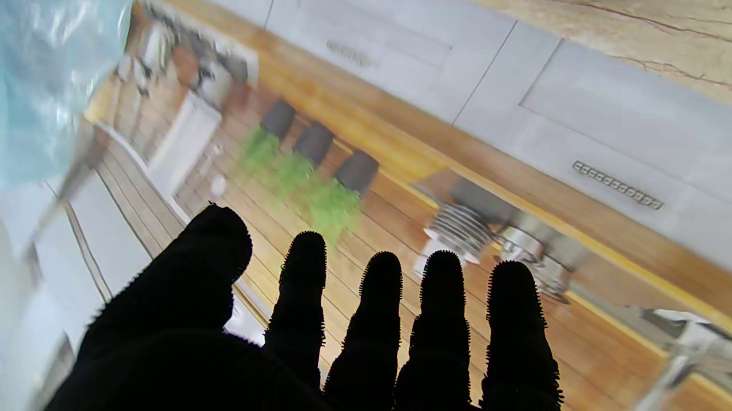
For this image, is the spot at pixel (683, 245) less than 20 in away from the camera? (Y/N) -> Y
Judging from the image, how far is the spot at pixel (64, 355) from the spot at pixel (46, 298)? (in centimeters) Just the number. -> 15.7
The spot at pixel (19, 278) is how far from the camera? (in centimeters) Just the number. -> 72.9
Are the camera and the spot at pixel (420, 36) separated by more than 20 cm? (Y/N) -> Y
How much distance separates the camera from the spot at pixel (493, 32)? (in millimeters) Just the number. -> 340
